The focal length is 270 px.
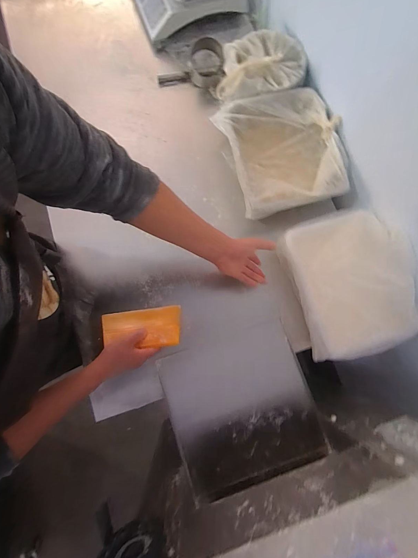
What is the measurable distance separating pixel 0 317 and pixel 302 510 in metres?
0.47

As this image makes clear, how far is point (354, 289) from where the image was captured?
2.089 feet

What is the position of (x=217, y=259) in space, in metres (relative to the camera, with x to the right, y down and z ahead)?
(0.017, -0.041, 0.575)

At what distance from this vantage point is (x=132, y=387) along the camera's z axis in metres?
0.72

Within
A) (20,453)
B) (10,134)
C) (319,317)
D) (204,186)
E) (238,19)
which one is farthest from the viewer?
(238,19)

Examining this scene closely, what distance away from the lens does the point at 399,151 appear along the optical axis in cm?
140.3

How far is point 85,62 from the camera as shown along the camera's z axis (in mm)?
861

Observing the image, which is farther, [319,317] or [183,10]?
[183,10]

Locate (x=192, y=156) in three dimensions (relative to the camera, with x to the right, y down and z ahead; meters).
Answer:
(-0.052, -0.372, 0.813)

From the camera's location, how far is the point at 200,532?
0.42 metres

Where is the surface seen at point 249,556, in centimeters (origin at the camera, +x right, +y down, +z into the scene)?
(5.2, 36.2, 36.4)

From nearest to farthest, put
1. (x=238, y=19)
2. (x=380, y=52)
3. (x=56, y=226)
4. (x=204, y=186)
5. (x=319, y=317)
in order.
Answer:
1. (x=319, y=317)
2. (x=56, y=226)
3. (x=204, y=186)
4. (x=238, y=19)
5. (x=380, y=52)

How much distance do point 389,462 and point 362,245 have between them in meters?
0.43

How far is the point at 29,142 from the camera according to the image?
239 mm

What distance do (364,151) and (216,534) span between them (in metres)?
1.73

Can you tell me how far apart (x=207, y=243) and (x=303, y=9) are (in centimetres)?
120.8

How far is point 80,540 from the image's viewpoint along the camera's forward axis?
1280mm

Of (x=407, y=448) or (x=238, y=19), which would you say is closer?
(x=407, y=448)

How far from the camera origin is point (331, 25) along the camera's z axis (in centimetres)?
111.6

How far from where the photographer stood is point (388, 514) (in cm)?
36.9

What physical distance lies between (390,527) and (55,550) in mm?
1655

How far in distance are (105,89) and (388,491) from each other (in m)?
1.17

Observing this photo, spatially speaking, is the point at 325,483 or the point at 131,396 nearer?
the point at 325,483
